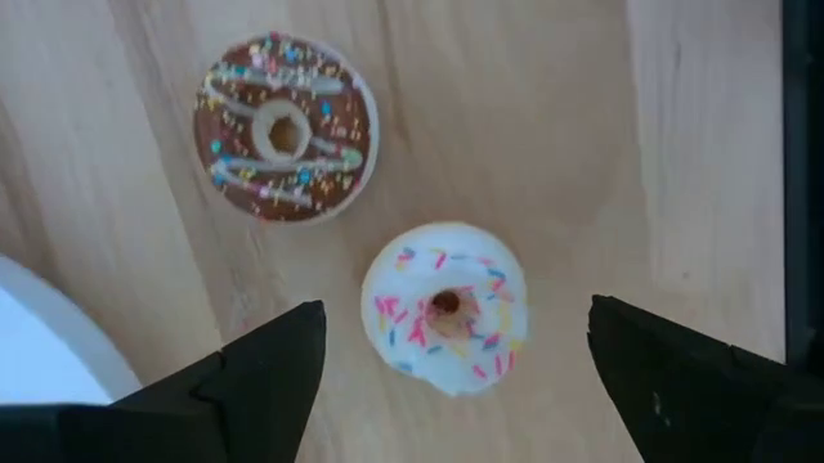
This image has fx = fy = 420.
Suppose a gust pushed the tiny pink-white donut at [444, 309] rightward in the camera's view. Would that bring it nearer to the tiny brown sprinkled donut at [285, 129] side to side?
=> no
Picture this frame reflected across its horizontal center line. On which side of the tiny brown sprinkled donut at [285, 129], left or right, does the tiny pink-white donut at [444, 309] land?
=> right
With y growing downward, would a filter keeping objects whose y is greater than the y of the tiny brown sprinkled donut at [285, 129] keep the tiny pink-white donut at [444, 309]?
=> yes
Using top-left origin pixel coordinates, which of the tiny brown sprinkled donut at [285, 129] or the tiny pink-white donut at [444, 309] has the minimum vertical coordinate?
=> the tiny brown sprinkled donut
